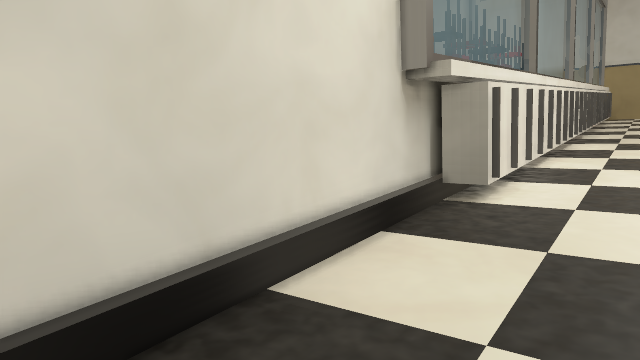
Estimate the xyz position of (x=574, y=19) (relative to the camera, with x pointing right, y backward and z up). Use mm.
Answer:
(2346, -4103, 1479)

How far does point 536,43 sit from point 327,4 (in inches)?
85.07

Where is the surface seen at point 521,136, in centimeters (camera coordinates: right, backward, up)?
(91.1, -201.3, 19.7)

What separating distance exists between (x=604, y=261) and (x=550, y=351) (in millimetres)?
459

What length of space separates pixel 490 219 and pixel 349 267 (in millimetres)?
597

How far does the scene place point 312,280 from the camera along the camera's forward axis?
3.183 feet

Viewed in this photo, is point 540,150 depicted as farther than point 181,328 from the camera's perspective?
Yes

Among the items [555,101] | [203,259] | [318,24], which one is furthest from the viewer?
[555,101]

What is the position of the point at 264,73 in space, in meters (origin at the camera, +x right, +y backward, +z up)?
(-0.121, -0.972, 0.233)

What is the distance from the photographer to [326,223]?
1.104 m

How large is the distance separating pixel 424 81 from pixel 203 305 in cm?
120.3

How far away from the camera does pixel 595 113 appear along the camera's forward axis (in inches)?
177.76

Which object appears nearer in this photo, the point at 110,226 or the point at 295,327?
the point at 110,226

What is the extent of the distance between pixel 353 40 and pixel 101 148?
79.1cm

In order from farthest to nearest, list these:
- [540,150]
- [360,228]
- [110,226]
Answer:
[540,150]
[360,228]
[110,226]

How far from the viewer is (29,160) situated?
2.001ft

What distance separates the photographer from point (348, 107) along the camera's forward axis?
4.100ft

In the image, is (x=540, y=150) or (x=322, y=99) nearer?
(x=322, y=99)

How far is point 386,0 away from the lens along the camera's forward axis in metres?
1.398

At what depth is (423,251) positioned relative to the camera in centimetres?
112.5

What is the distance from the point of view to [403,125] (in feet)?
5.035

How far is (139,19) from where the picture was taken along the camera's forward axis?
0.731m

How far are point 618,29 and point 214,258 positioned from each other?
8.302 meters
